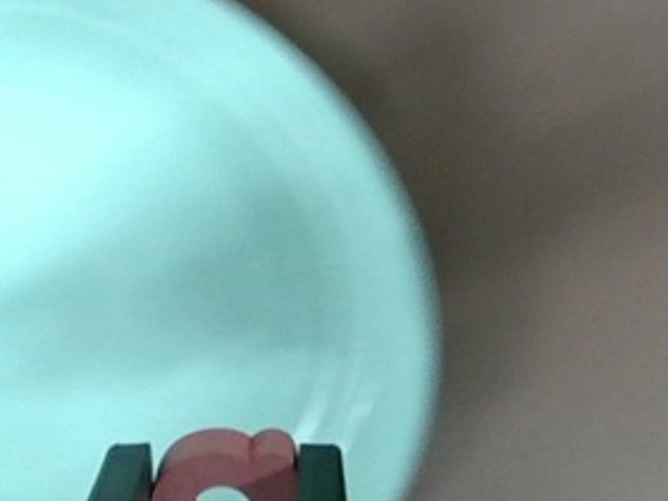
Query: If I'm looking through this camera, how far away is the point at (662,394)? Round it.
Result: 25 cm, roughly.
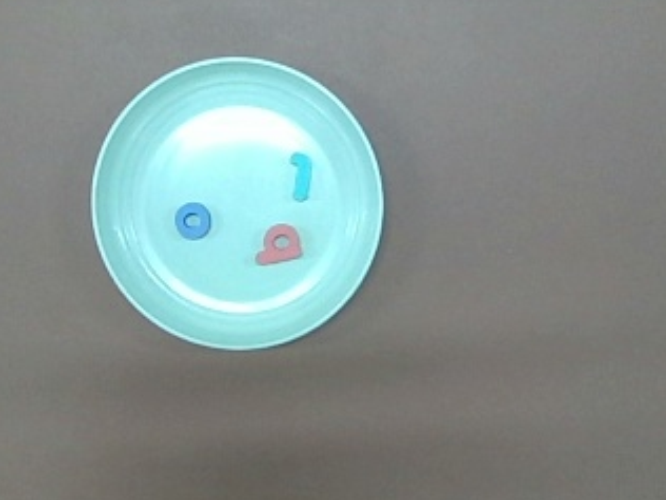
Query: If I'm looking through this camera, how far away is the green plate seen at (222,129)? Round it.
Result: 57 cm, roughly.
